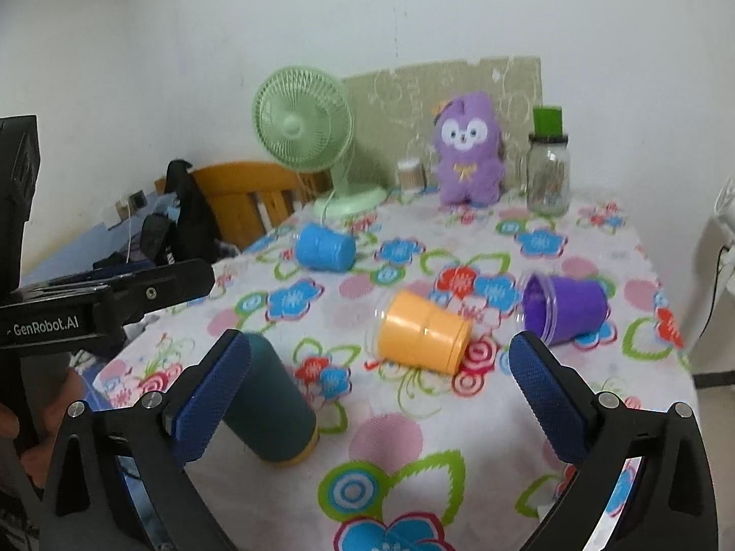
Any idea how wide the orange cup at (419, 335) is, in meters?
0.074 m

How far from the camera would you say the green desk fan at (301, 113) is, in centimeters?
52.3 cm

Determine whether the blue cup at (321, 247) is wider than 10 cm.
no

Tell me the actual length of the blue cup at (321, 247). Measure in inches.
3.5 in

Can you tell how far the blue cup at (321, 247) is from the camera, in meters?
0.438 m

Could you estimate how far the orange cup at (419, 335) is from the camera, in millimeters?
248 mm

